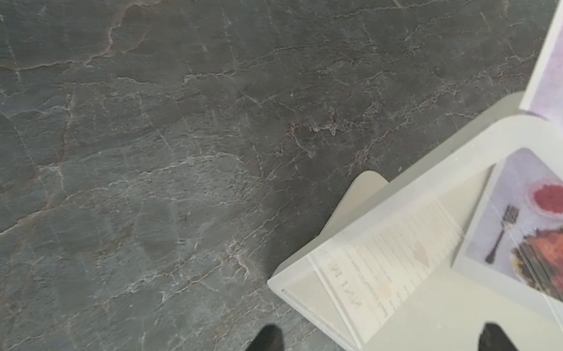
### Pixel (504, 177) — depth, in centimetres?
11.2

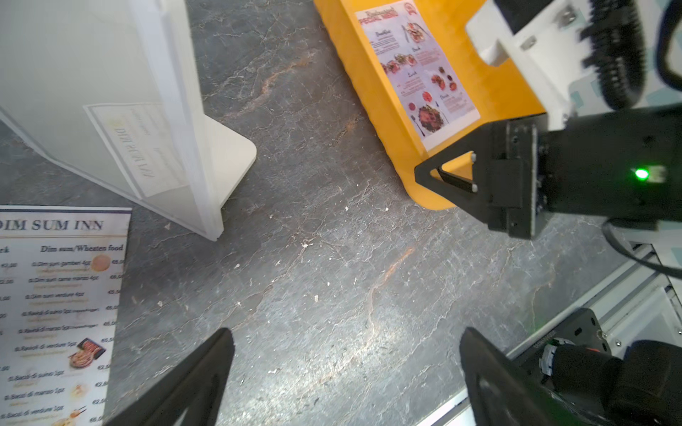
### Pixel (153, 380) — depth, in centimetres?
21.0

